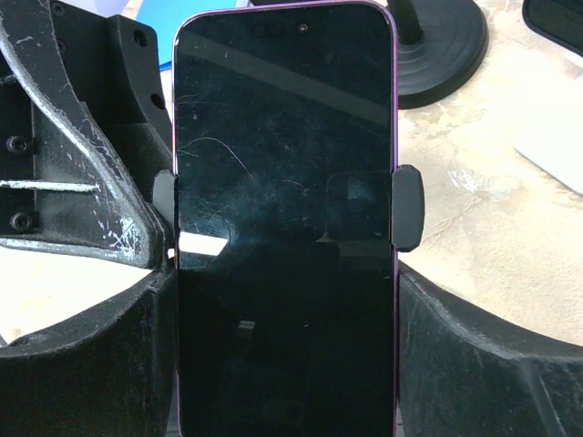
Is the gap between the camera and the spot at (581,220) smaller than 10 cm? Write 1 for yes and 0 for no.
0
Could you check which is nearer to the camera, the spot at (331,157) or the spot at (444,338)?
I'd say the spot at (444,338).
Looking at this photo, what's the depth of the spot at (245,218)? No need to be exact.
It's 12 cm away.
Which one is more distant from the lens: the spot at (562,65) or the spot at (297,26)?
Looks like the spot at (562,65).
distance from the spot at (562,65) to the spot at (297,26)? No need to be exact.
Straight line: 26 cm.
